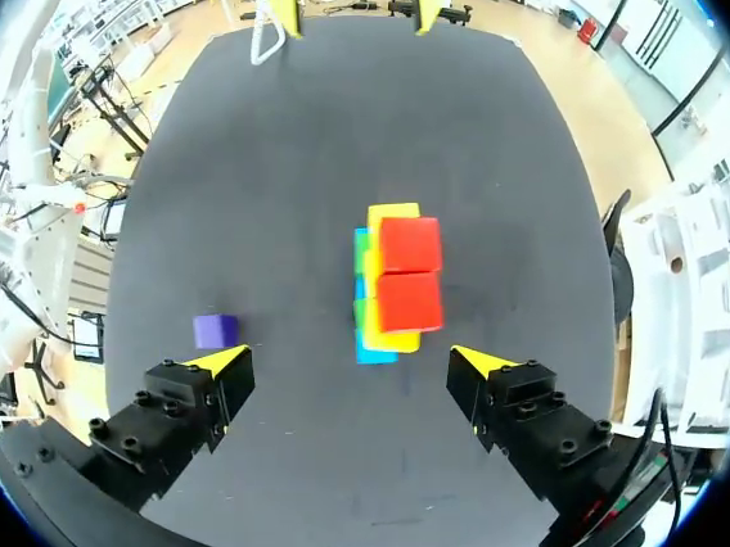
measured depth of point column 436, row 62 (meters): 0.325
estimated depth of the red cubes at column 410, row 271 (meters): 0.136
proximity winner point column 212, row 63 vs point column 346, row 403: point column 346, row 403
distance camera to point column 233, row 261 (meters): 0.254
